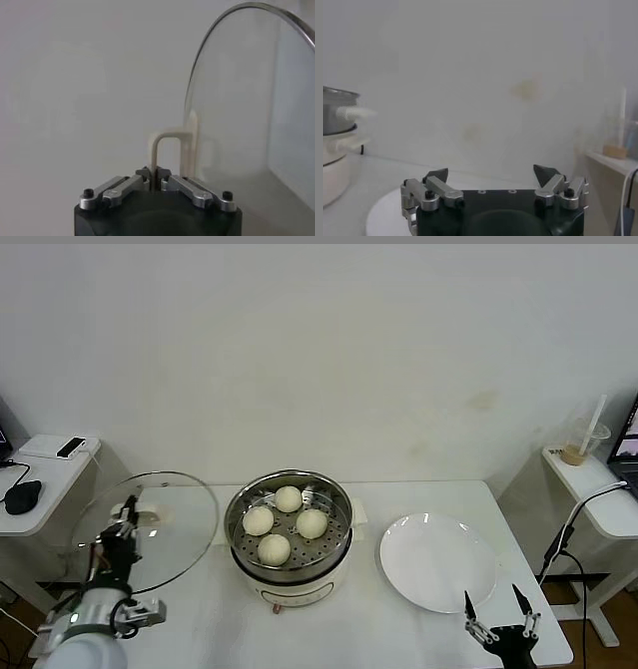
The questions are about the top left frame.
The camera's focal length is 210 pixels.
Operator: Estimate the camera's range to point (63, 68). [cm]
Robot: Approximately 59.5 cm
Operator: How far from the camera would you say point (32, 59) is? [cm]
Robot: Approximately 58.4 cm
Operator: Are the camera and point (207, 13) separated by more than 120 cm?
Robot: Nope
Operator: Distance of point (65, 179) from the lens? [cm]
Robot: Approximately 69.6 cm
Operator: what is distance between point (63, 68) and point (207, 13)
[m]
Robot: Approximately 0.422 m
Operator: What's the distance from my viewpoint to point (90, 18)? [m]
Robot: Approximately 0.557 m
